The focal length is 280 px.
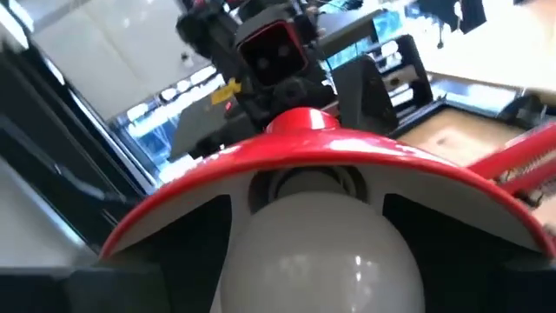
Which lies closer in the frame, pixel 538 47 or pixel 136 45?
pixel 538 47

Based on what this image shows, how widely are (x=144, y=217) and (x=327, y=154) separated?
0.045 meters

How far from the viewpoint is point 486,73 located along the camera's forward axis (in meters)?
0.682

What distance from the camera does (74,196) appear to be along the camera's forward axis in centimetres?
50.9

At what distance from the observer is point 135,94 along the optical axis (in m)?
2.837

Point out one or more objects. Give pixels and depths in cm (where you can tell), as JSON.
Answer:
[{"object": "socket", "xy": [303, 188]}, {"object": "white lightbulb", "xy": [314, 252], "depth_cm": 6.2}]

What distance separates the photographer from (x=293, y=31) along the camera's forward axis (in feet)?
0.657

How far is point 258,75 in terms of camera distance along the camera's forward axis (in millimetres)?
218

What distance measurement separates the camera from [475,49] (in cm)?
80.9

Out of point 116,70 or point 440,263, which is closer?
point 440,263

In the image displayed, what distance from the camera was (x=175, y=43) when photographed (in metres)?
2.725

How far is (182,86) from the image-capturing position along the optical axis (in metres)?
2.854

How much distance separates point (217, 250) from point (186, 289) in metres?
0.020

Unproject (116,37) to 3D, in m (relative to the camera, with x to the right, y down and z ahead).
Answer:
(-1.548, -1.121, 2.610)

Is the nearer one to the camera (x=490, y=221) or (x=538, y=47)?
(x=490, y=221)

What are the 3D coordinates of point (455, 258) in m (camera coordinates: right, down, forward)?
(0.042, 0.024, 0.067)

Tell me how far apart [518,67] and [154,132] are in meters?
2.972

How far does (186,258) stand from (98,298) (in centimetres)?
2.8
